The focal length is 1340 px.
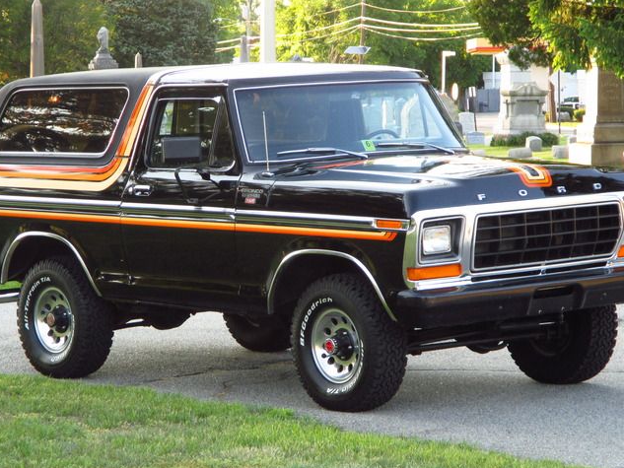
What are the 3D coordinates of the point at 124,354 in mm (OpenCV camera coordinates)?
(-1484, 953, 10619)

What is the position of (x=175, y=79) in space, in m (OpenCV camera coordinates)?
(-0.91, -1.04, 9.01)

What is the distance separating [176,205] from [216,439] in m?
2.07

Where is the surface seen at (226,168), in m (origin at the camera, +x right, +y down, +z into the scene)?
(-0.54, -0.41, 8.49)

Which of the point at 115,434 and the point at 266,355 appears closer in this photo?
the point at 115,434

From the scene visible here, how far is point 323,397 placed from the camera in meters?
8.09

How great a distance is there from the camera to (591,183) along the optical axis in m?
8.10

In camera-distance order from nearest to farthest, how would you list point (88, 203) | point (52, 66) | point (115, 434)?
point (115, 434) < point (88, 203) < point (52, 66)

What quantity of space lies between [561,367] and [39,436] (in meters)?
3.53

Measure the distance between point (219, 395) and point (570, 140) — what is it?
34.6 m

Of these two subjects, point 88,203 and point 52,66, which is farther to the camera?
point 52,66

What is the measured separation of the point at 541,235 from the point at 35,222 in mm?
3772

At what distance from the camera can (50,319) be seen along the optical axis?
9586mm

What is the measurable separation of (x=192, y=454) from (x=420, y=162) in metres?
2.53

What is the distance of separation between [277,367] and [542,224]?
2786 mm

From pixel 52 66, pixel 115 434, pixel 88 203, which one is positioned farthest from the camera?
pixel 52 66

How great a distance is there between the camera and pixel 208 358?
1032 centimetres

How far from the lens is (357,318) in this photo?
7.72 metres

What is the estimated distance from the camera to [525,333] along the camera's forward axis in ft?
27.3

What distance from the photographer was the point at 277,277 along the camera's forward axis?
8160 mm

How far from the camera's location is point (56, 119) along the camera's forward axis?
32.1ft

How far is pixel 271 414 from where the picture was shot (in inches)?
309

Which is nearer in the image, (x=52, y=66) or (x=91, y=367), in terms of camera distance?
(x=91, y=367)
